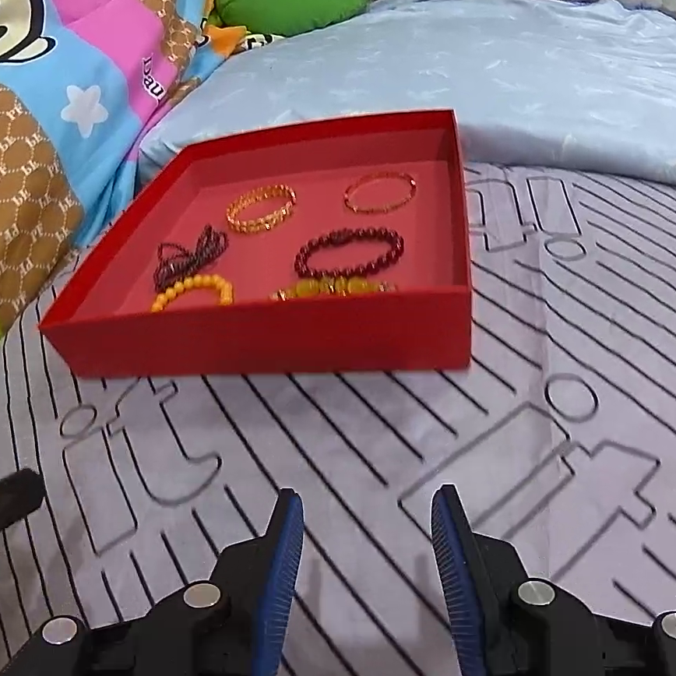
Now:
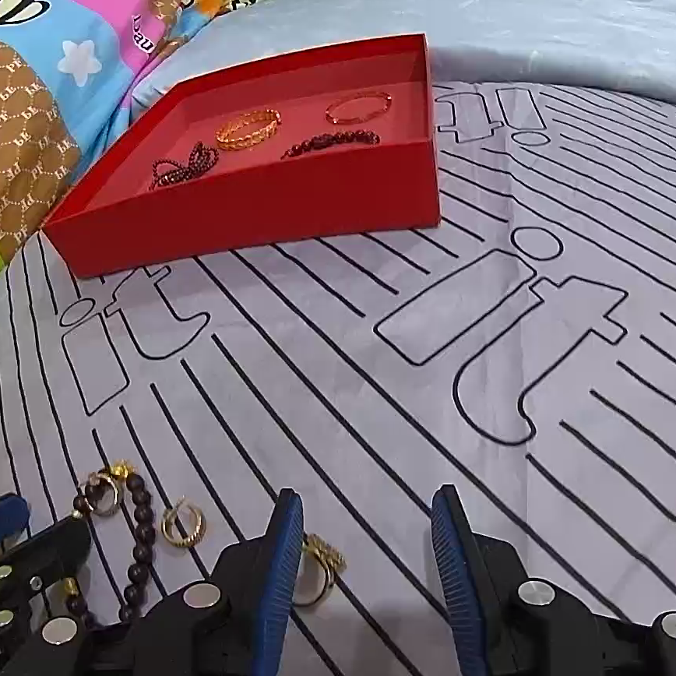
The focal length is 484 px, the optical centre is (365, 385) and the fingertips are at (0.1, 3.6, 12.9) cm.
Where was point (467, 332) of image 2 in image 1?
[494, 512]
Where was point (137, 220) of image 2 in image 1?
[141, 336]
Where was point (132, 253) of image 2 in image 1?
[136, 365]
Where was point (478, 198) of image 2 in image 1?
[510, 332]
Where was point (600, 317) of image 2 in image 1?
[631, 493]
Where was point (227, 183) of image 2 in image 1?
[240, 314]
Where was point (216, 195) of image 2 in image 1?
[228, 325]
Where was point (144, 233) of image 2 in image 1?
[148, 348]
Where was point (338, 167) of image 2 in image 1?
[365, 310]
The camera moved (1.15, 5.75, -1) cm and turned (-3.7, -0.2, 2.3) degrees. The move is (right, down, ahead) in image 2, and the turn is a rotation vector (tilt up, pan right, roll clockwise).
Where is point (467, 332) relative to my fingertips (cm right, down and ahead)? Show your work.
Match in image 1: (494, 512)
Lens distortion: small
With the camera's turn undone = (494, 512) rotated by (3.7, 0.2, -2.3) degrees = (498, 474)
Parallax in y = 474 - 332 = 142 px
Pixels from centre = 474 - 385 = 89 px
Depth = (focal length * move down - pixels from centre * move ahead) / parallax = (484 * 5.75 - 89 * (-1)) / 142 = (2783 - (-89)) / 142 = 2872 / 142 = 20.2 cm
Right of the camera = (x - centre x) * depth / focal length = (467 - 365) * 20.2 / 484 = 4.3 cm
Down from the camera = (y - centre y) * depth / focal length = (332 - 385) * 20.2 / 484 = -2.2 cm
Offset = (right, down, depth) - fingertips = (4.3, -2.2, 20.2) - (0.1, 3.6, 12.9) = (4.2, -5.8, 7.3) cm
Is that point where the fingertips would close? no
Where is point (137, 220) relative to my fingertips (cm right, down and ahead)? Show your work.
Match in image 1: (141, 336)
Lens distortion: too large to triangulate
Depth by eye: about 23.9 cm
Right of the camera: about -12.8 cm
Down from the camera: about -9.3 cm
Offset = (right, down, depth) - fingertips = (-12.8, -9.3, 23.9) - (0.1, 3.6, 12.9) = (-12.9, -12.9, 11.0) cm
Is that point where the fingertips would close? no
